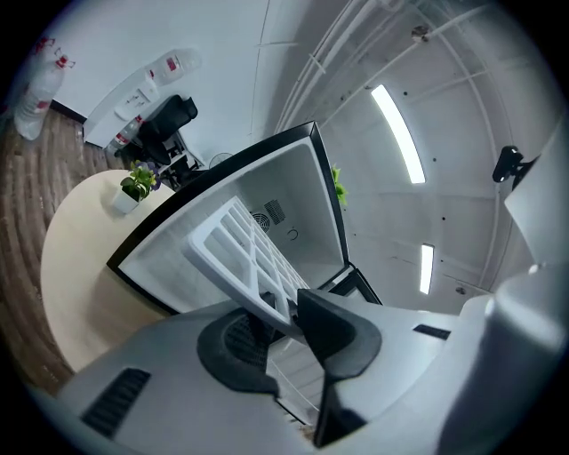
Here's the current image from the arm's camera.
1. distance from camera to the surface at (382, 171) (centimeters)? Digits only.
239.1
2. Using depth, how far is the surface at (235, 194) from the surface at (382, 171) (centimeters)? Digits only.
321.7
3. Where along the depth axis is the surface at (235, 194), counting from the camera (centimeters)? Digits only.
37.9
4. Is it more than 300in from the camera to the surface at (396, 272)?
No.
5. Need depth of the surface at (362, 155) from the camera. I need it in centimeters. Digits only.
262.7
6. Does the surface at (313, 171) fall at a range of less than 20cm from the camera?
No.
